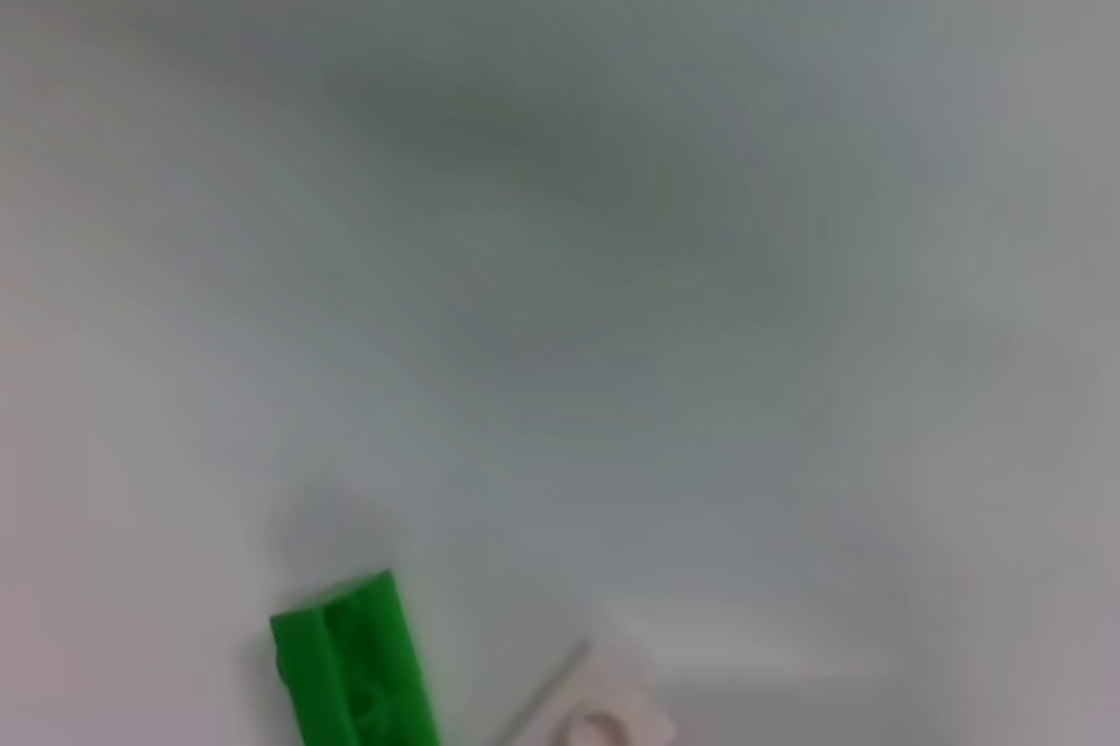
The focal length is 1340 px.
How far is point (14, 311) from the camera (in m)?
0.195
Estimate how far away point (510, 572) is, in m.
0.192
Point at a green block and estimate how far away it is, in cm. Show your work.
Location: (348, 667)
Edge pixels: (290, 694), (415, 657)
Apparent size = √((415 − 290)² + (694 − 657)²) = 130 px
Real size ≈ 1.7 cm
Depth = focal length × real size / apparent size = 1340 × 1.7 / 130 = 17.5 cm
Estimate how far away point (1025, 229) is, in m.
0.196
